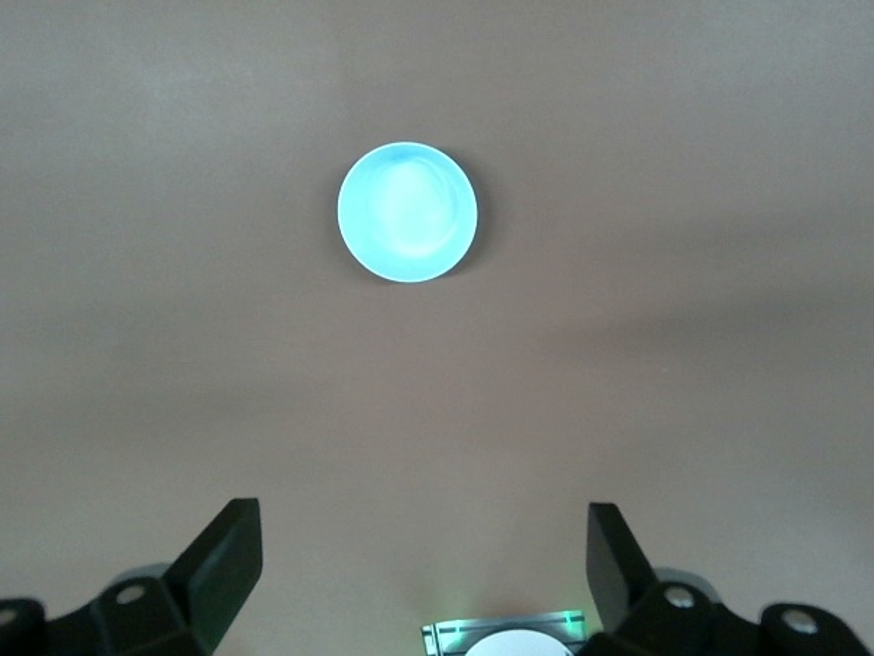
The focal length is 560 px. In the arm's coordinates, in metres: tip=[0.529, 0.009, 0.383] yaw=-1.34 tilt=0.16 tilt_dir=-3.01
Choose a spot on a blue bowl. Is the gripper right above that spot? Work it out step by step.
Blue bowl: pixel (406, 207)
Going straight down, the gripper lands at: (456, 261)
Error right in the picture ≈ -0.045 m
Error up in the picture ≈ 0.053 m
Picture right, in the arm's axes = (cos(yaw), sin(yaw)) = (cos(-1.34), sin(-1.34)) = (0.229, -0.973)
Picture up, in the arm's axes = (-sin(yaw), cos(yaw)) = (0.973, 0.229)
Move = error right · picture right + error up · picture up = -0.045 · (0.229, -0.973) + 0.053 · (0.973, 0.229) = (0.041, 0.056) m
New position = tip + move = (0.529, 0.009) + (0.041, 0.056) = (0.570, 0.065) m
Length of the move = √(0.041² + 0.056²) = 0.069 m
Lined up (within 0.02 m)? 0.069 ≥ 0.02, so no
